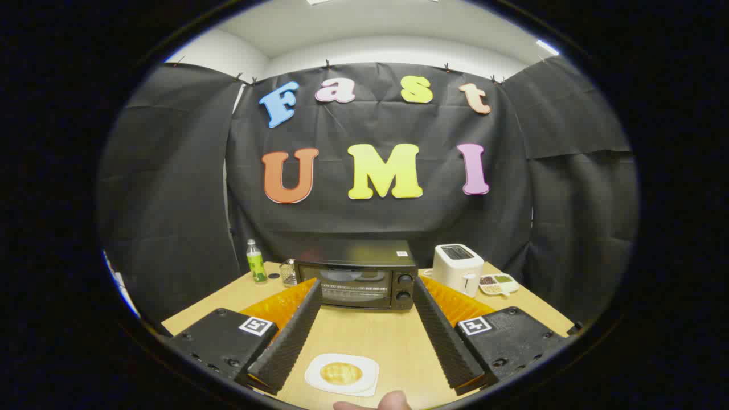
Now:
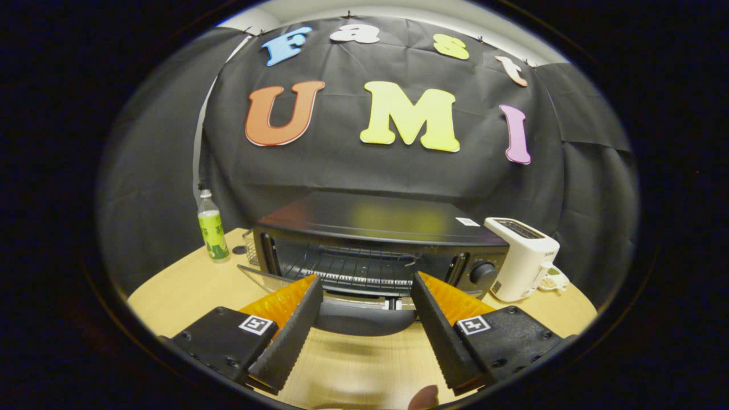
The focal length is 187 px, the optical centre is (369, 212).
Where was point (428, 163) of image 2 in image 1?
[399, 208]
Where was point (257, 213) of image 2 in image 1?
[281, 251]
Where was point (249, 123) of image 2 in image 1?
[267, 185]
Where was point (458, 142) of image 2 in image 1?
[421, 188]
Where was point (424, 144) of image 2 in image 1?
[394, 195]
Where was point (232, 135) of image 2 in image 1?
[253, 191]
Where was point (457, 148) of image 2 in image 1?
[420, 193]
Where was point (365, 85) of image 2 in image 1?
[348, 150]
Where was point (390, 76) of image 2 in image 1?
[366, 137]
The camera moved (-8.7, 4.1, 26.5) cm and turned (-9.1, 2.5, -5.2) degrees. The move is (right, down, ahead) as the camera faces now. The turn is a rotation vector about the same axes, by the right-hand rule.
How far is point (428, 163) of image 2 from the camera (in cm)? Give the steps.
Match in image 1: (399, 208)
Lens distortion: too large to triangulate
Depth by eye ≈ 56.3 cm
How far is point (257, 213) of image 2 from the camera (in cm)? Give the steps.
Match in image 1: (281, 251)
Lens distortion: too large to triangulate
Depth by eye ≈ 57.5 cm
